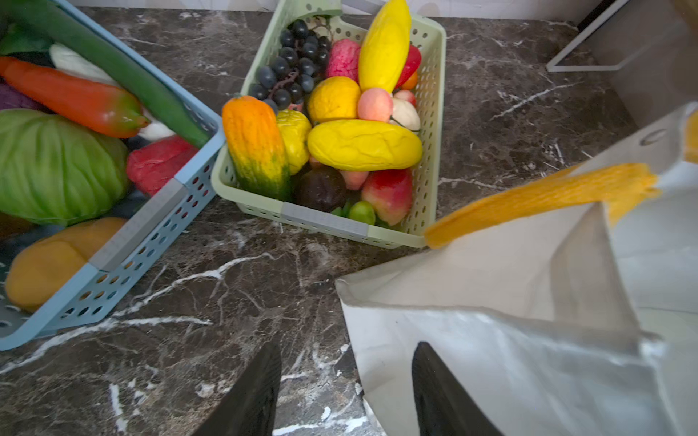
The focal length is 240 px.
Prompt: am i left of the green basket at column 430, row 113
True or false?
Response: true

Prompt: how far till the fingertips are even with the green basket
Reply in plain English.
Response: Around 26.3 cm forward.

Prompt: Current distance from fingertips to the food? Reply in plain English.
Response: Around 19.0 cm, I'd say.

Prompt: The green basket: how far above or below the gripper axis, as the wrist camera sees it? Reply in plain English.
Response: Just 6.1 cm up.

